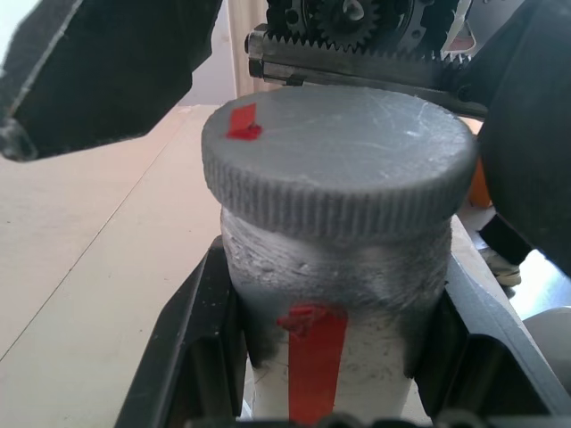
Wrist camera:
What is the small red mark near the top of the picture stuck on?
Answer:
The top of the lid
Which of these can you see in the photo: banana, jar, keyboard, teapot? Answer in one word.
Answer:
Jar
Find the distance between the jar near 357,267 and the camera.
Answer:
around 0.055m
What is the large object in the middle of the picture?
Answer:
A jar with a grey ribbed lid
